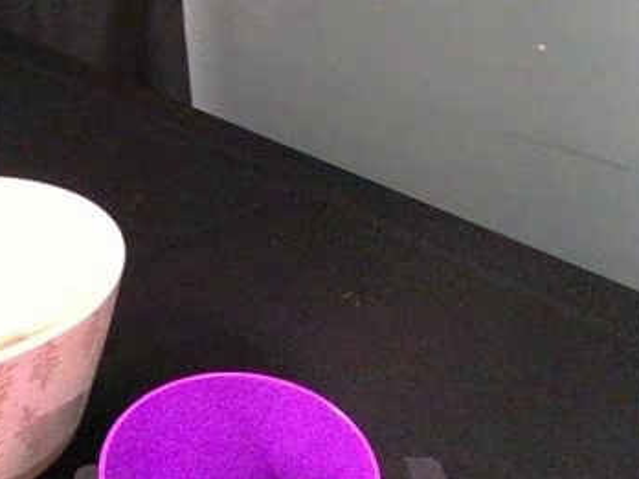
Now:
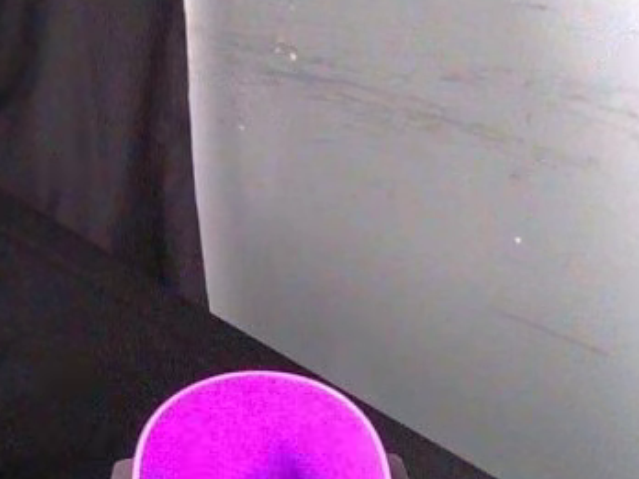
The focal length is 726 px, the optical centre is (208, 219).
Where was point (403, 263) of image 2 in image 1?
[409, 92]
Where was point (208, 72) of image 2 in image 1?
out of view
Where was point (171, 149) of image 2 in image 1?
out of view
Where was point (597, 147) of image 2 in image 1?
out of view
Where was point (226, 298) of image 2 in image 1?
hidden
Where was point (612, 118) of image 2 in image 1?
out of view
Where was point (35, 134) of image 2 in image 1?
out of view
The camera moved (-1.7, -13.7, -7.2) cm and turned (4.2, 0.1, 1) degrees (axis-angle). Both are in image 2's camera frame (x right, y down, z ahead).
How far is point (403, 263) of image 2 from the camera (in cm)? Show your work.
Same point in image 1: (409, 92)
Lens distortion: small
Without the rotation = (409, 92) rotated by (-4.2, -0.1, -1) degrees = (404, 143)
Parallax in y = 143 - 263 = -120 px
Pixels from centre = 143 - 219 = -76 px
Depth = (focal length · move down - pixels from centre · move ahead) / parallax = (726 · (-13.7) - (-76) · (-7.2)) / (-120) = (-9946.2 - 547.2) / (-120) = -10493.4 / (-120) = 87.4 cm
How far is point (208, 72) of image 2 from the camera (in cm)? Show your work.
Same point in image 1: out of view, so can't triangulate
Depth by eye ≈ 102.3 cm
